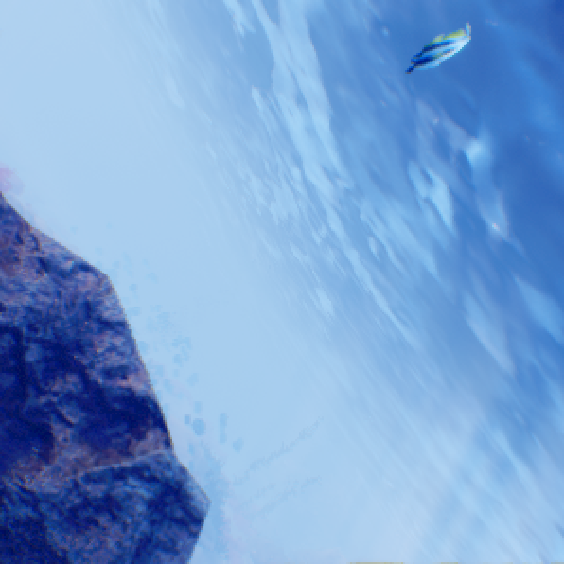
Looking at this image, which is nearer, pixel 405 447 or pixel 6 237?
pixel 6 237

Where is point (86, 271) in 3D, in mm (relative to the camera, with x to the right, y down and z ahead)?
(-1760, -81, 5534)

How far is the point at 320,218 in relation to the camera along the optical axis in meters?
25.9

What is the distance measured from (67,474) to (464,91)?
401 inches

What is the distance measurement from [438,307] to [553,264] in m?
6.94

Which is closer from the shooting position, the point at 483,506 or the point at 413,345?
the point at 413,345

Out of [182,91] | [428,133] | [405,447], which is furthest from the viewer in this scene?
[182,91]

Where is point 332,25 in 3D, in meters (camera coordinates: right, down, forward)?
(1.30, -6.43, 15.63)

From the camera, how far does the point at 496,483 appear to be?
876 inches

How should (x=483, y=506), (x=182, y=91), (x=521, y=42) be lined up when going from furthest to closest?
(x=182, y=91) > (x=483, y=506) > (x=521, y=42)

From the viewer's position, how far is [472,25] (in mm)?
10620

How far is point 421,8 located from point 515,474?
49.7 ft

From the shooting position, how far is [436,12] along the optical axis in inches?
448

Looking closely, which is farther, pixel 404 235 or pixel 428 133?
pixel 404 235

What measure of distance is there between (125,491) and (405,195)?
44.0 ft

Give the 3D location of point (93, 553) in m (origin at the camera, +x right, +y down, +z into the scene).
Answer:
(-1.44, 2.09, 4.58)

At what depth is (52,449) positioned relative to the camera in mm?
4757

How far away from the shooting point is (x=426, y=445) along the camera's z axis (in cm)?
2940

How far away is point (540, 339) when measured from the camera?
13838mm

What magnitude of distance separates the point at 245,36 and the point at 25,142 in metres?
46.6

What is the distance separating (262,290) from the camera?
5845 centimetres

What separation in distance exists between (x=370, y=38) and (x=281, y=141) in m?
11.4

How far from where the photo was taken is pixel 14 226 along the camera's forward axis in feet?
17.4
